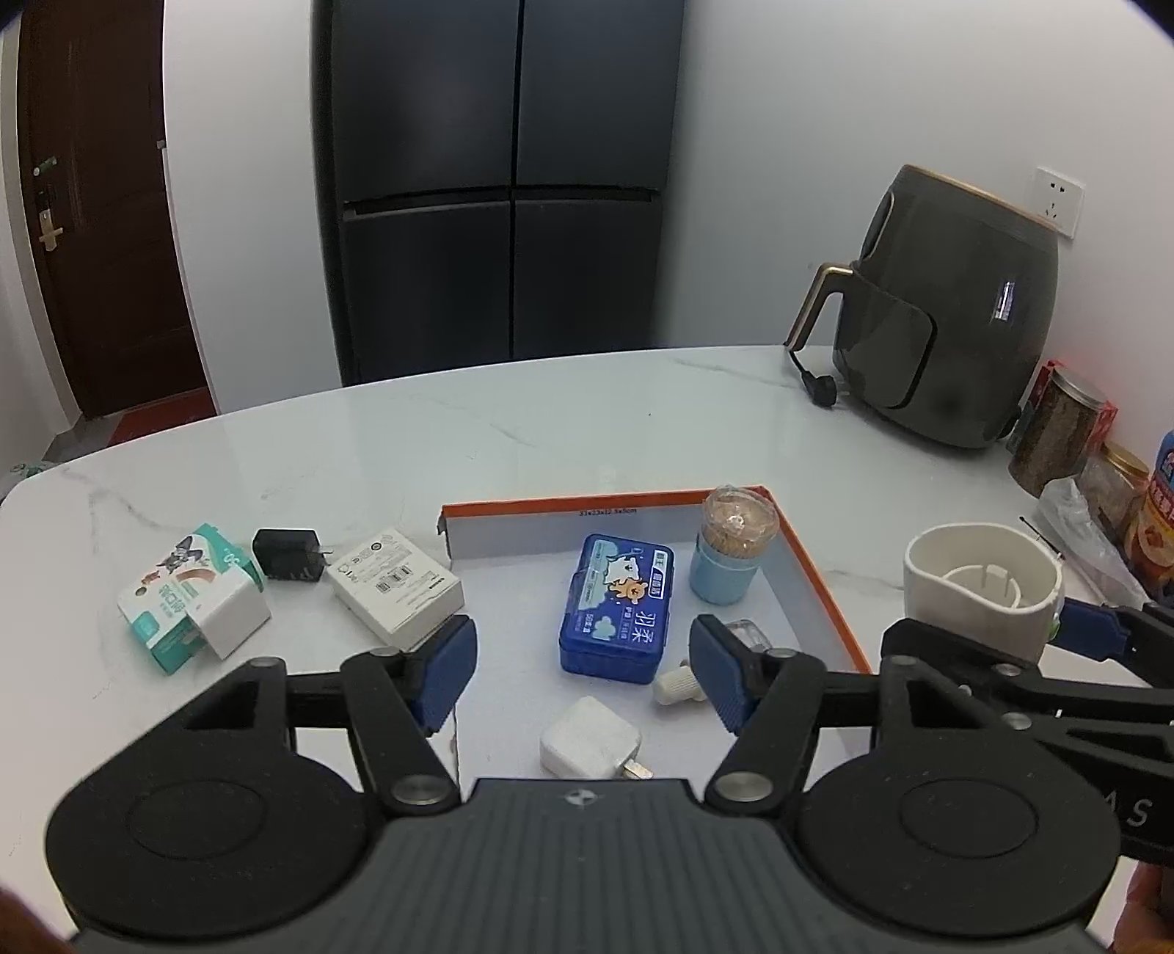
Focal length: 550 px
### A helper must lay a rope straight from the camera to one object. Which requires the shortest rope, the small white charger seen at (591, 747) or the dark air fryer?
The small white charger.

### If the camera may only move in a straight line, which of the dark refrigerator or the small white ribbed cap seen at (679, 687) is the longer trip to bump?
The dark refrigerator.

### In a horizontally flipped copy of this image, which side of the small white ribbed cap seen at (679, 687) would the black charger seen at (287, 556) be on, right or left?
Right.

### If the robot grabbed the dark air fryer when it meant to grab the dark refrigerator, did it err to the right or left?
Right.

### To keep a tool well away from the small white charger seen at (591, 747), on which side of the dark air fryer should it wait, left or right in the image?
Right.

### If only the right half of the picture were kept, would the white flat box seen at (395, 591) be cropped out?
Yes.

